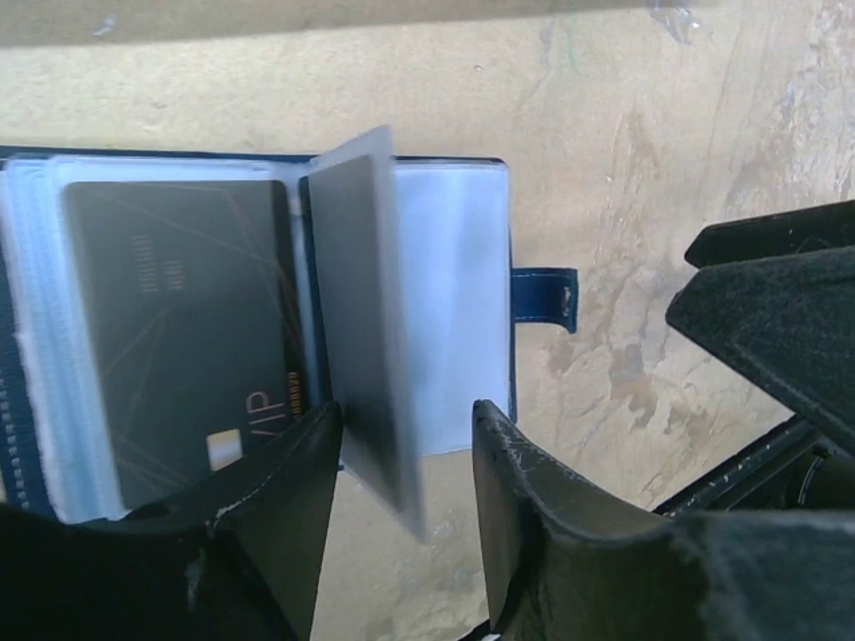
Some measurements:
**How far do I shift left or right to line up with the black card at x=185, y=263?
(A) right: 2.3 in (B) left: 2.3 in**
(B)

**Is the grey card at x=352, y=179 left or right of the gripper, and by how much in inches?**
Left: 0.5 in.

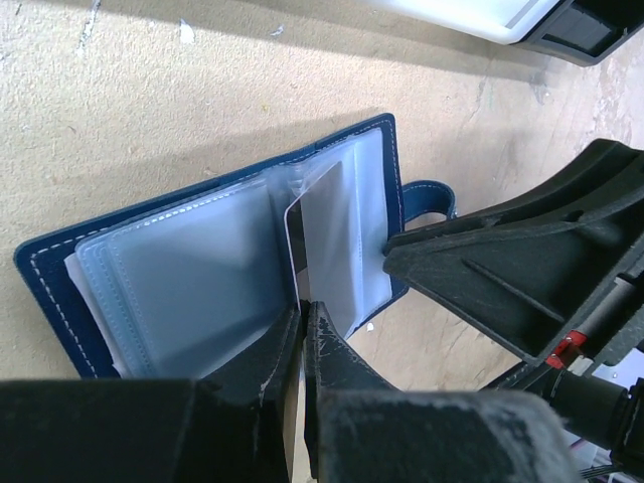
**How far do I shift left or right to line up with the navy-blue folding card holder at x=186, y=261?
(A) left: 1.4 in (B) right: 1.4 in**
(A)

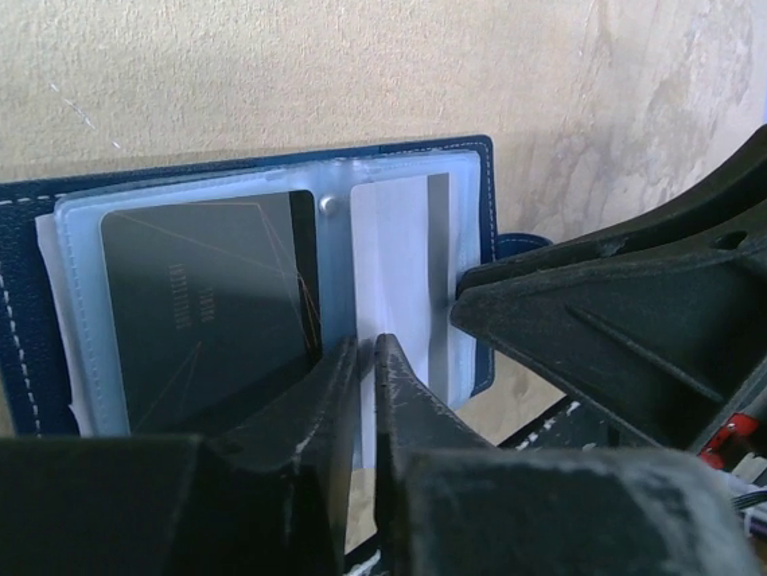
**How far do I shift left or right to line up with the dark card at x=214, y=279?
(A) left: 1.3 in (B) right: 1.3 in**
(A)

